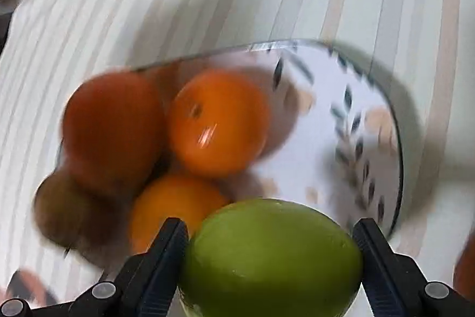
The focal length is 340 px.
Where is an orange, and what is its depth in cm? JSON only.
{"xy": [218, 116], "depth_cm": 17.6}
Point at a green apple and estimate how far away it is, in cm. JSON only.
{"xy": [269, 272], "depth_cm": 8.6}
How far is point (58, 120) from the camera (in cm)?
31.1
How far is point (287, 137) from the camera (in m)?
0.210
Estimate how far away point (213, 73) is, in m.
0.188
